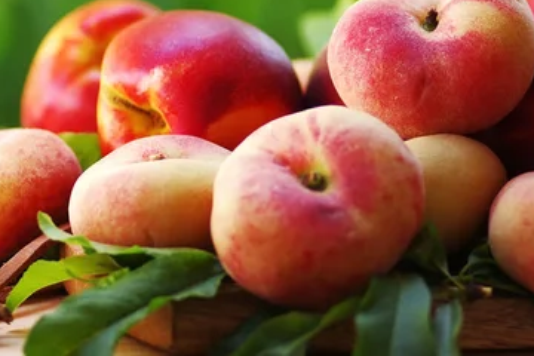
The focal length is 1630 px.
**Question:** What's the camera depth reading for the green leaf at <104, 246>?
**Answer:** About 49.0 cm.

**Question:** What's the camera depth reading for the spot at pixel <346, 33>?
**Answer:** About 55.6 cm.

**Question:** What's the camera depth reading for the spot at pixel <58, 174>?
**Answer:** About 56.7 cm.

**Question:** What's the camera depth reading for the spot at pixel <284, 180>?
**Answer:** About 47.2 cm.

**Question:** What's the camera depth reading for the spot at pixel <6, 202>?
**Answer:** About 55.3 cm.

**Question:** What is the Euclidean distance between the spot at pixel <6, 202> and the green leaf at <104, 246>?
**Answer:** About 7.8 cm.

